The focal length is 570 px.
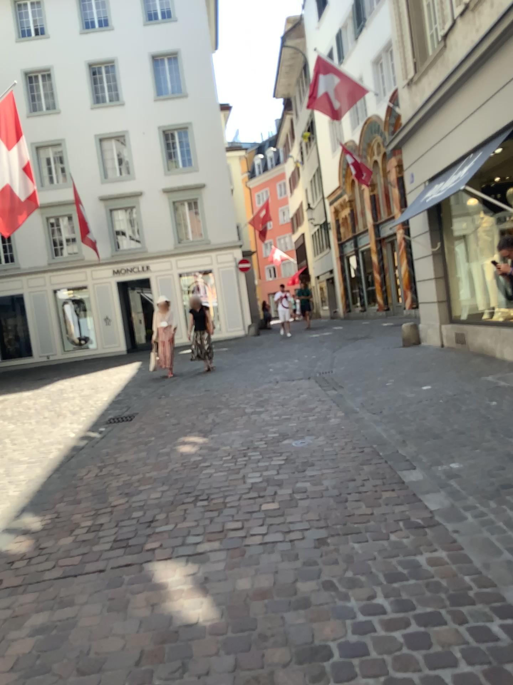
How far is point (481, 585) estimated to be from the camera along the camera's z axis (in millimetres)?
2367

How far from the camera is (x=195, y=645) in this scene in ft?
7.01

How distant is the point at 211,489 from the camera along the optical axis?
392 centimetres

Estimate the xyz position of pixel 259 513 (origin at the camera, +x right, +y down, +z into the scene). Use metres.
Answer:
(0.01, 1.03, 3.38)

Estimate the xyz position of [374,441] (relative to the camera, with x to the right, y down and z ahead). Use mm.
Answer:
(977, 846, 4758)

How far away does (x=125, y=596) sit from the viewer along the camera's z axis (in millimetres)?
2582

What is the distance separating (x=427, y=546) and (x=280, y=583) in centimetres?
77

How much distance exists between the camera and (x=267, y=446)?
4.88 metres

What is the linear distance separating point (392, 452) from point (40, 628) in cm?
282

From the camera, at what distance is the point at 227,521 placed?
331cm

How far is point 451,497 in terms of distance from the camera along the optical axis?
11.0ft

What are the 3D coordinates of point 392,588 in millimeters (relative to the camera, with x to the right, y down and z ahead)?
(572, 1048, 2398)

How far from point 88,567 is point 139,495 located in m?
1.06

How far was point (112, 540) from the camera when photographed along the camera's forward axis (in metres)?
3.29

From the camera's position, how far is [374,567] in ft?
8.52
